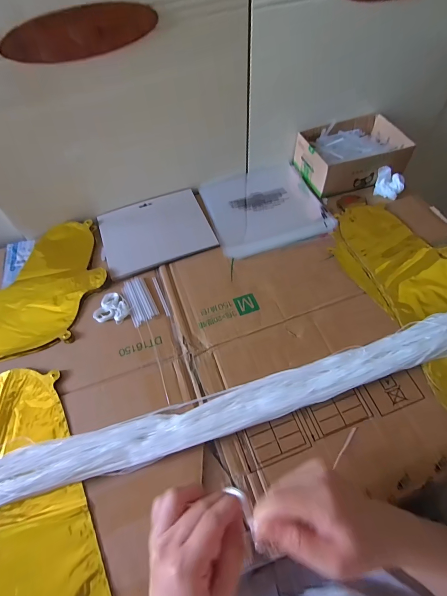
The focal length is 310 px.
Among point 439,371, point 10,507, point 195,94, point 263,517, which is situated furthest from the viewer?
point 195,94

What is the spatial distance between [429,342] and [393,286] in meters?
0.102

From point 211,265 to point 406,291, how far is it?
31.6cm

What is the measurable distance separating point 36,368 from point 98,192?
0.396 metres

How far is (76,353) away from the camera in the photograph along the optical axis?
453 mm

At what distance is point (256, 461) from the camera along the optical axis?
1.225 ft

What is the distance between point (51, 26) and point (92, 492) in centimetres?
54.7

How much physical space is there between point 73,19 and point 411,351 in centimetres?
58.8

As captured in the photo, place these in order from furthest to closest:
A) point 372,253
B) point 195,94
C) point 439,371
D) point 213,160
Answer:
point 213,160, point 195,94, point 372,253, point 439,371

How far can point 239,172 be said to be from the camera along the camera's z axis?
28.00 inches

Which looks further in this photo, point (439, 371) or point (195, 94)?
point (195, 94)

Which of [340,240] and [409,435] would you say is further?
[340,240]

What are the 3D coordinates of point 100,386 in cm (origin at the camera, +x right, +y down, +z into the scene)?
(-17.1, 12.2, 42.4)

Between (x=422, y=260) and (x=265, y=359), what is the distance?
313mm

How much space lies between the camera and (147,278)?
1.705 feet

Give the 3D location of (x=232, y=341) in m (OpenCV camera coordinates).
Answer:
(0.014, 0.063, 0.448)

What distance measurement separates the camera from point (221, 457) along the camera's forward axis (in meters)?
0.376

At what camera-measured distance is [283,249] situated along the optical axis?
0.550 meters

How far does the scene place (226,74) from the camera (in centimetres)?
61.5

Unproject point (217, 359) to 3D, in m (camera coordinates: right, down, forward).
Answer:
(-0.008, 0.088, 0.435)

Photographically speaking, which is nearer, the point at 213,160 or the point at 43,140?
the point at 43,140

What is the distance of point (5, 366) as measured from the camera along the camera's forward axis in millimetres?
443

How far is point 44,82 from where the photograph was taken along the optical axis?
1.732 ft
